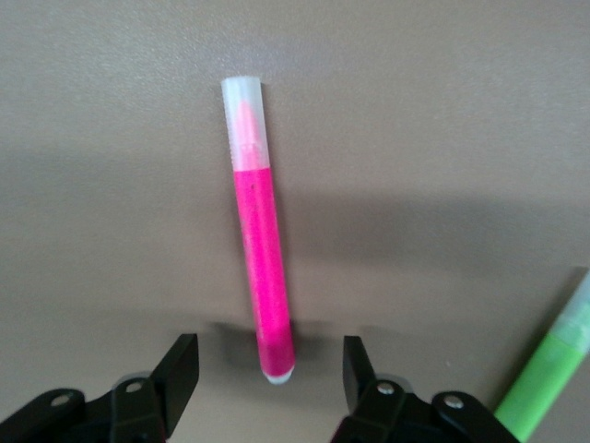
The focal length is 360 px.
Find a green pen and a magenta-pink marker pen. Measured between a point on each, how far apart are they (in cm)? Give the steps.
Green pen: pixel (547, 369), depth ≈ 15.8 cm
Magenta-pink marker pen: pixel (257, 274), depth ≈ 14.9 cm
Difference across the image ≈ 13.6 cm
Depth difference = 15.8 - 14.9 = 0.9 cm
Straight-line distance = √(difference across the image² + depth difference²) = √(13.6² + 0.9²) = 13.6 cm
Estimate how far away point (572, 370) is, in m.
0.157
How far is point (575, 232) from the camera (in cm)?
15.3
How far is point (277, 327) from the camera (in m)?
0.153
